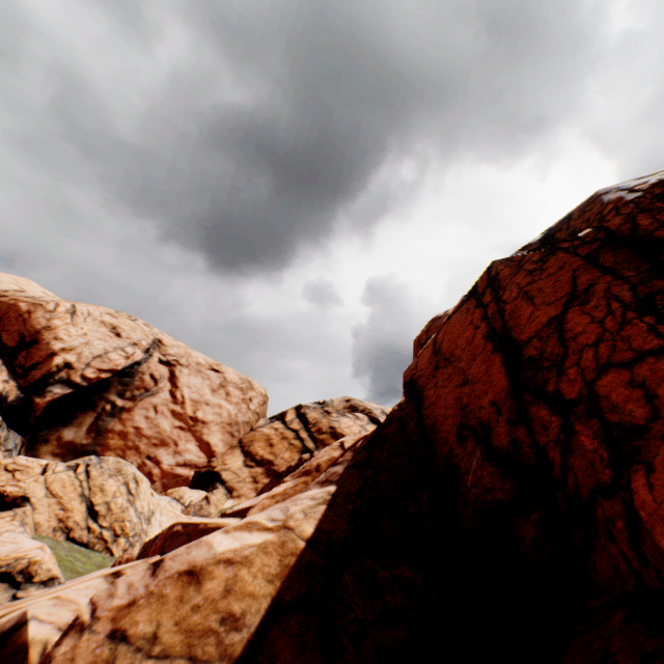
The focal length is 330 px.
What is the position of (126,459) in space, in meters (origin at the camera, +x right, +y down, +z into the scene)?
(-18.61, 11.48, 30.00)

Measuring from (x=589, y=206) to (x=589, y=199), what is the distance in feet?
2.30

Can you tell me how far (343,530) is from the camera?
8.38 m

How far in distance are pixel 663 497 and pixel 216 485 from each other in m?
32.8

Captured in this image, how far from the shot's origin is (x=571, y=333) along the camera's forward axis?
7973 mm

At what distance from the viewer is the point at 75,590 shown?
932cm

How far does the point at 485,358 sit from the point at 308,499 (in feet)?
22.3

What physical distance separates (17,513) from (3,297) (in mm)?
21405

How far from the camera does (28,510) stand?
1642 cm

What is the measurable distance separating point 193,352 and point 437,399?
34160 millimetres

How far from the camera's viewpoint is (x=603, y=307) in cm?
759

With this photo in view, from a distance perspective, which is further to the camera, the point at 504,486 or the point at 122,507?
the point at 122,507

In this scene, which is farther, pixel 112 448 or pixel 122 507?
pixel 112 448

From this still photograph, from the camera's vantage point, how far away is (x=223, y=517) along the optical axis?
1488 cm

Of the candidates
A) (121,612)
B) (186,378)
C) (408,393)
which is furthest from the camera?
(186,378)

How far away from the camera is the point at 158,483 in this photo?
30.5 meters

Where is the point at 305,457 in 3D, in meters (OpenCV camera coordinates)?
(-1.38, 6.52, 17.31)

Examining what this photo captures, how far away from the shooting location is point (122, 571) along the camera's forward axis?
1093 centimetres

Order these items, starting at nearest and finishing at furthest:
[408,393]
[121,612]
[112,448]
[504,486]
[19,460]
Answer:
[121,612] < [504,486] < [408,393] < [19,460] < [112,448]

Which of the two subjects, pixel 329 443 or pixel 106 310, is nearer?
pixel 329 443

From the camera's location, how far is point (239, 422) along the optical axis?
125ft

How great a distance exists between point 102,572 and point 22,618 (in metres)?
4.82

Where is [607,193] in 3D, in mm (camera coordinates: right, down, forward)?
(9217, -4635, 11109)
